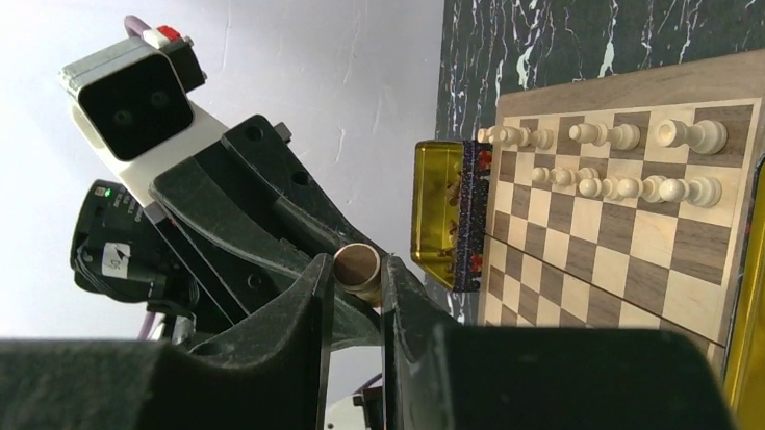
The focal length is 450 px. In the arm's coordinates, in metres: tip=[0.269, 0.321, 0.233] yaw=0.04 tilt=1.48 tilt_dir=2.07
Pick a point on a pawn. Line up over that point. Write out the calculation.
Pawn: at (697, 192)
Going straight down, the gripper lands at: (758, 270)
Error right in the picture: about -0.031 m
Error up in the picture: about 0.042 m
Picture right, in the arm's axes = (cos(yaw), sin(yaw)) = (cos(0.04), sin(0.04)) = (0.999, 0.040)
Picture up, in the arm's axes = (-sin(yaw), cos(yaw)) = (-0.040, 0.999)
Move = error right * picture right + error up * picture up = -0.031 * (0.999, 0.040) + 0.042 * (-0.040, 0.999) = (-0.033, 0.041) m
Target = tip + move = (0.269, 0.321) + (-0.033, 0.041) = (0.236, 0.362) m
Length of the move = sqrt((-0.033)^2 + 0.041^2) = 0.053 m
Lined up to begin with (within 0.02 m)? 0.053 >= 0.02, so no
